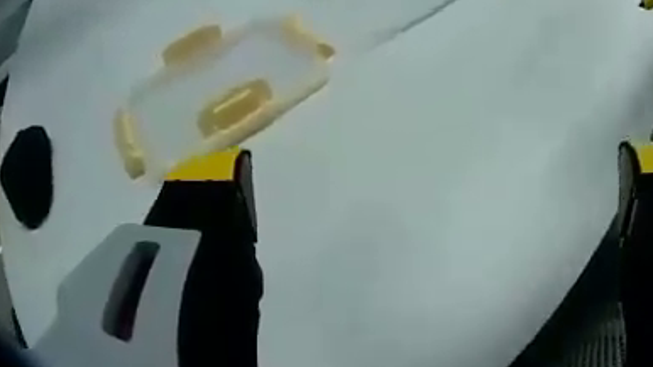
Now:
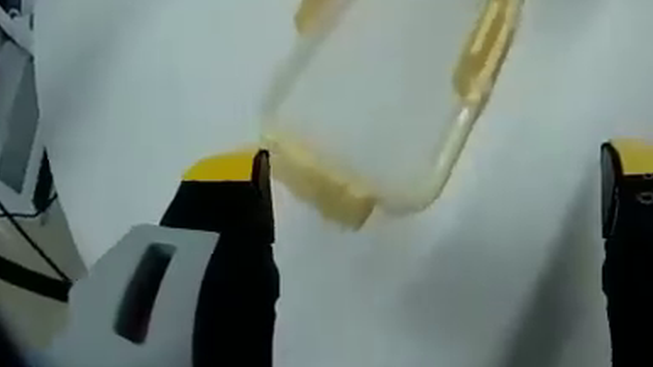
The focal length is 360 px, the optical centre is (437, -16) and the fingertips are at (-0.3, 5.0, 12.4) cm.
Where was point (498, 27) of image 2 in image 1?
[250, 106]
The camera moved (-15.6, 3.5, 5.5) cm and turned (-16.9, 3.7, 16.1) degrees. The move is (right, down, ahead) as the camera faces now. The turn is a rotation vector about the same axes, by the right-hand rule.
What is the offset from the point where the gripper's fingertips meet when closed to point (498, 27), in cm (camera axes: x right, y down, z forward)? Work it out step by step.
In image 1: (250, 106)
Lens distortion: too large to triangulate
Estimated depth ~ 16.9 cm
Right of the camera = (x - centre x) * depth / focal length = (498 - 437) * 16.9 / 360 = 2.9 cm
Down from the camera = (y - centre y) * depth / focal length = (27 - (-16)) * 16.9 / 360 = 2.0 cm
Offset = (right, down, depth) - fingertips = (2.9, 2.0, 16.9) - (-0.3, 5.0, 12.4) = (3.2, -3.0, 4.5) cm
Would the fingertips close on that exact spot? no
